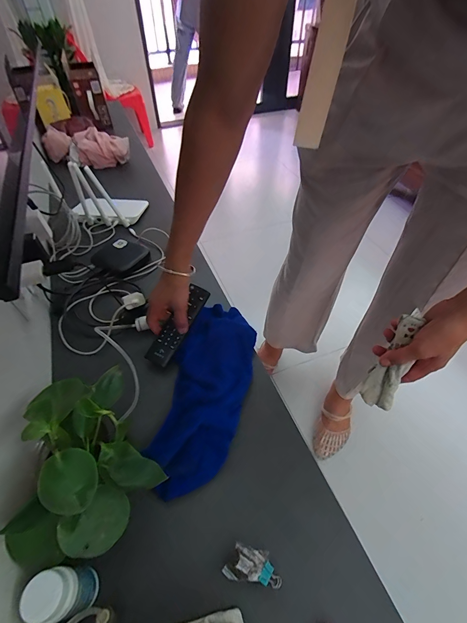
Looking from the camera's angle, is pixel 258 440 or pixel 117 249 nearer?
pixel 258 440

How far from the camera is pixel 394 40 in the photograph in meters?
0.339

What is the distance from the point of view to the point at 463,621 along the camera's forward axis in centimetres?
76.4

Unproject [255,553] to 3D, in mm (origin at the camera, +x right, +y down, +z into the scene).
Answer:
(26, 289, 358)

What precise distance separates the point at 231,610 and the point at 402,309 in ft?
1.723

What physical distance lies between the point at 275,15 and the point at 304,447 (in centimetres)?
53.3

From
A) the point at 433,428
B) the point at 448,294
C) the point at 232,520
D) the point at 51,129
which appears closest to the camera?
the point at 232,520

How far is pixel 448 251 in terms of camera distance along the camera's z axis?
1.555 feet

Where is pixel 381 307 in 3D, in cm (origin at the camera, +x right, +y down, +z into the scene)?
(31.8, -0.9, 64.3)

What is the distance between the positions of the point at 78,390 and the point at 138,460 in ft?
0.391

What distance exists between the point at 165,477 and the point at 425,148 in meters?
0.530

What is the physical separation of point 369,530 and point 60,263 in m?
1.306

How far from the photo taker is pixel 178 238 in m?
0.464

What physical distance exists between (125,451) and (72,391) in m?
0.102

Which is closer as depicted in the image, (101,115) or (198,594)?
(198,594)

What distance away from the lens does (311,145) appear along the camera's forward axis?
29.5cm

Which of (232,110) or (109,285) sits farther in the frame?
(109,285)

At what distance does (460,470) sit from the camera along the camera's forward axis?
1123mm

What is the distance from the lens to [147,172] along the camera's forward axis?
110.8cm

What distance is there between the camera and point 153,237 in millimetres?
745

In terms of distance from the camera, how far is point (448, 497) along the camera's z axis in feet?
3.522

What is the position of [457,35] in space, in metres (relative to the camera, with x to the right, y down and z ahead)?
(0.235, -0.290, 0.314)

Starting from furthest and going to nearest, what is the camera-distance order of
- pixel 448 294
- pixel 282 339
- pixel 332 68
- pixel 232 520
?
1. pixel 282 339
2. pixel 448 294
3. pixel 232 520
4. pixel 332 68
